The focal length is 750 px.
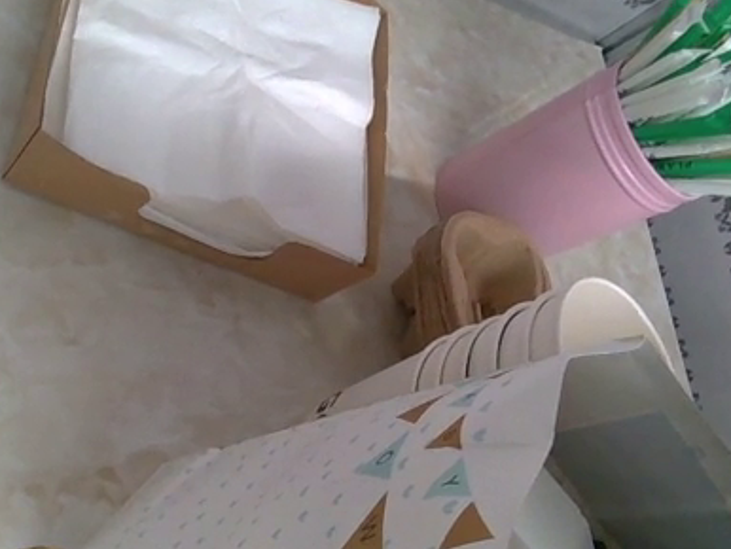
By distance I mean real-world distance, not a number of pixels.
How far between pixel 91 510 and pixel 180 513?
0.310 ft

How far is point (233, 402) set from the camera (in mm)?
416

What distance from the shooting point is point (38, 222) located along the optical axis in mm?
374

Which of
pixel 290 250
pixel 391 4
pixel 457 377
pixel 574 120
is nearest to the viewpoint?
pixel 457 377

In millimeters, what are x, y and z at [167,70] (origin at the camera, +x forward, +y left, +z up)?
(407, 109, 112)

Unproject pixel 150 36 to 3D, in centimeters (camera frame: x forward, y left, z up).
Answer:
(40.8, 11.9, 13.1)

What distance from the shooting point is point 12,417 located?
1.093ft

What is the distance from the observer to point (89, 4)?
390mm

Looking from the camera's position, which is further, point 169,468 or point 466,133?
point 466,133

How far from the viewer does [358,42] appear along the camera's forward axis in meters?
0.52

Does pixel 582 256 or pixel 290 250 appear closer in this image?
pixel 290 250

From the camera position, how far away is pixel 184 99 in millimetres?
408

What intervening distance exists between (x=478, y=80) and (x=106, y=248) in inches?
16.31

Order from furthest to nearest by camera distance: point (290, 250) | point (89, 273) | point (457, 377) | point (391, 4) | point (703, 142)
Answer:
1. point (391, 4)
2. point (703, 142)
3. point (290, 250)
4. point (89, 273)
5. point (457, 377)

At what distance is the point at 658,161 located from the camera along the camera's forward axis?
508mm

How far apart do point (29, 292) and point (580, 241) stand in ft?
1.27

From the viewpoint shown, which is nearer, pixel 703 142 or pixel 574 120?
pixel 703 142

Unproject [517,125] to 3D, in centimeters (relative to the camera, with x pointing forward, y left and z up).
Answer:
(56.0, -10.8, 10.7)

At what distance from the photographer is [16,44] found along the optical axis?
399 millimetres

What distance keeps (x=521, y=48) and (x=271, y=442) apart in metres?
0.59

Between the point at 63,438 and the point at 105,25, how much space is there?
0.22 m

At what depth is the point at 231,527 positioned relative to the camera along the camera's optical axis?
0.23m

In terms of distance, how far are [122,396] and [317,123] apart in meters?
0.21
